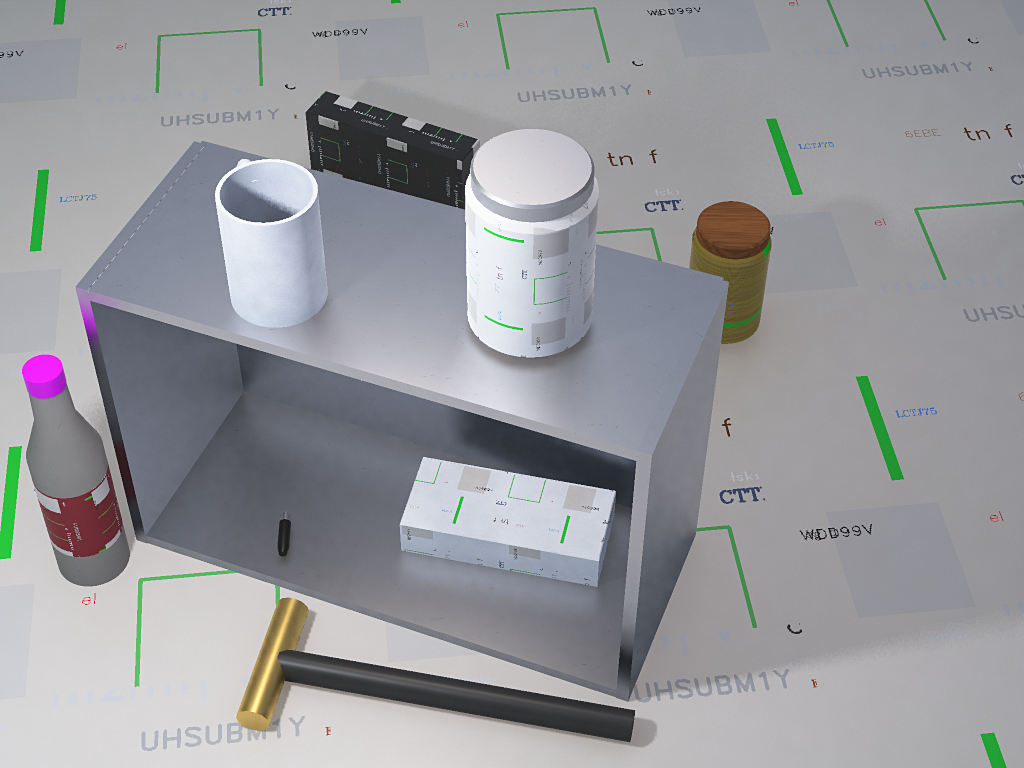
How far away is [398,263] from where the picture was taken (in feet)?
4.259

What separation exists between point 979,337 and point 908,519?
24.5cm

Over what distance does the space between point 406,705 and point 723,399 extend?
43.2cm

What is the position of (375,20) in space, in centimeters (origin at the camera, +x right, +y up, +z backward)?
(-15.7, 41.9, -201.6)

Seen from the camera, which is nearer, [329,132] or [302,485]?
[302,485]

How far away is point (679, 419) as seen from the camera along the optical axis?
4.070ft

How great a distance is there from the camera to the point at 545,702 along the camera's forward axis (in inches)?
53.34

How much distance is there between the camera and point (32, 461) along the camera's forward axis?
1.363m

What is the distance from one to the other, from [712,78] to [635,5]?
16.0 cm

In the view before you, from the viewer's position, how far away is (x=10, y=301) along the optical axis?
5.558ft

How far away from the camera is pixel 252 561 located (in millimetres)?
1466

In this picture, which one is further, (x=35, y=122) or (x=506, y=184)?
(x=35, y=122)

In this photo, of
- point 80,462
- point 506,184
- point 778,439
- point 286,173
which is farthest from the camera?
point 778,439

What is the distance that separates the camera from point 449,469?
1.489 m

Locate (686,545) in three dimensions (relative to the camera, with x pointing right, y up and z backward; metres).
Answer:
(0.146, -0.135, -1.462)

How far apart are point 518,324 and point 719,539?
15.16 inches

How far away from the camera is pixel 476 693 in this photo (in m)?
1.360
